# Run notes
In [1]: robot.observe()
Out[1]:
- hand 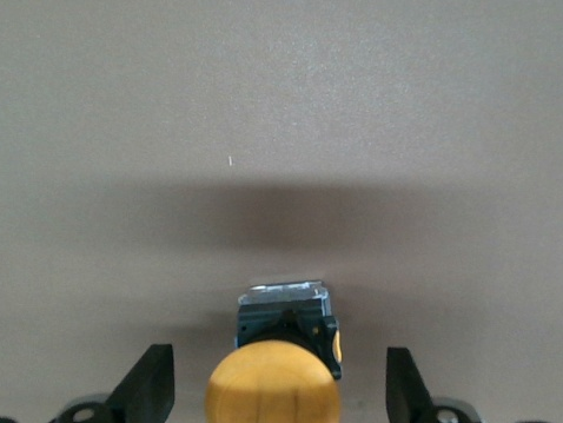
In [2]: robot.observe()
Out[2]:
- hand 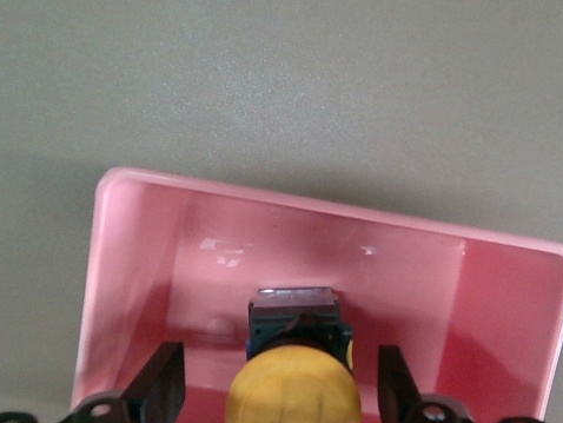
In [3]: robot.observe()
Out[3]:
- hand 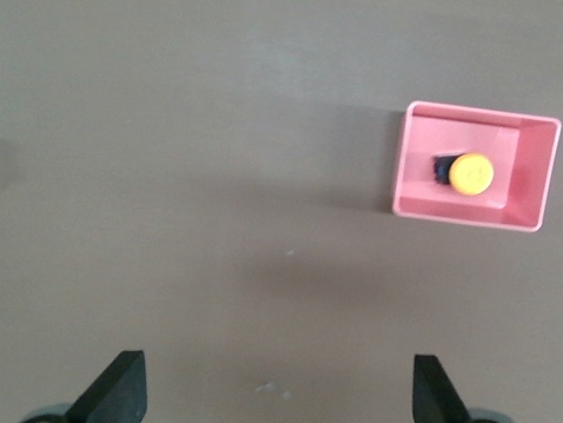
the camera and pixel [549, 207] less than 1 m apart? yes
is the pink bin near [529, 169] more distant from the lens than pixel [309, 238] no
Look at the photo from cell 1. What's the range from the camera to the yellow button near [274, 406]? About 0.127 m from the camera.
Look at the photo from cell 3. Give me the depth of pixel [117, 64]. It's roughly 0.499 m from the lens.
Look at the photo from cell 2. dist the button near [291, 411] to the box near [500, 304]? About 0.092 m apart.
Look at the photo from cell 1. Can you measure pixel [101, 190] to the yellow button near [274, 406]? My estimate is 0.125 m.
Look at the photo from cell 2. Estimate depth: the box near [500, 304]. Roughly 0.169 m from the viewpoint.
